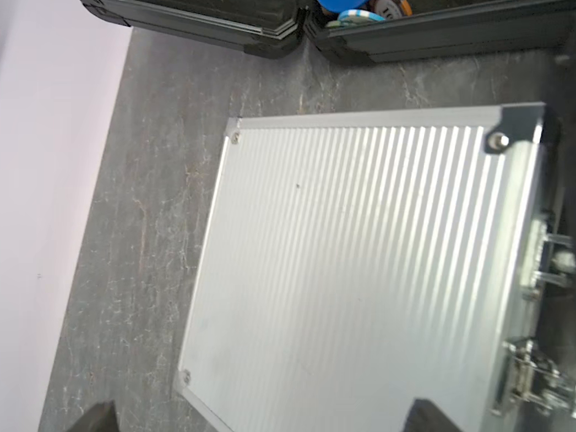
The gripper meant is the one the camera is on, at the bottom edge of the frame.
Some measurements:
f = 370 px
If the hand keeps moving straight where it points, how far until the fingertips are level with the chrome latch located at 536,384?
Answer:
Around 4.5 cm forward.
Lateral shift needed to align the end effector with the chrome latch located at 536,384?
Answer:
Something like 11.8 cm right.
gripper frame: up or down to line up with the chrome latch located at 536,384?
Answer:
It's down.
